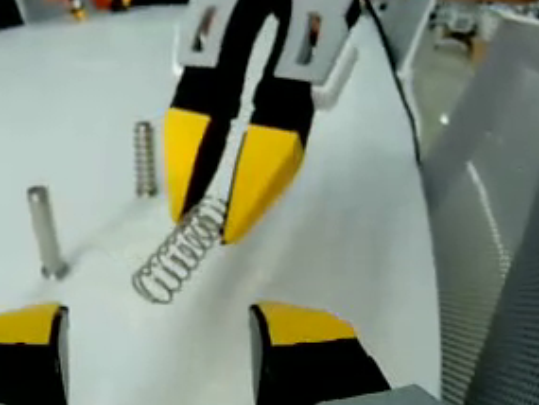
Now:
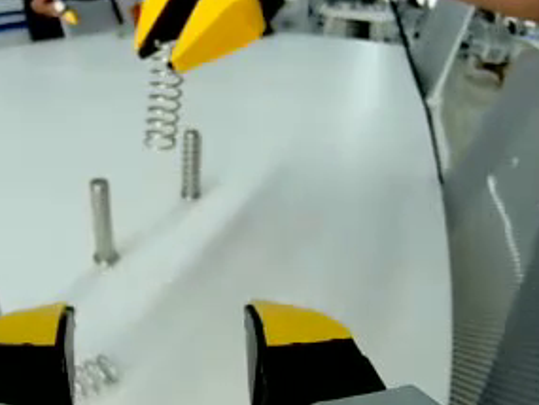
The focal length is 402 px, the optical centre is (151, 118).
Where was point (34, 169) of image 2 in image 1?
out of view
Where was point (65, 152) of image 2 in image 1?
[16, 149]
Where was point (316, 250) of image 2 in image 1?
[286, 248]
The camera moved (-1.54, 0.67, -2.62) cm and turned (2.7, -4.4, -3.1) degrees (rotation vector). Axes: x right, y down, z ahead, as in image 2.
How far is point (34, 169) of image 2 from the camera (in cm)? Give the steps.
Same point in image 1: out of view, so can't triangulate
Depth ≈ 38.2 cm
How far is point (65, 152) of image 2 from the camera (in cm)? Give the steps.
Same point in image 1: (16, 149)
Lens distortion: too large to triangulate
Depth ≈ 42.0 cm
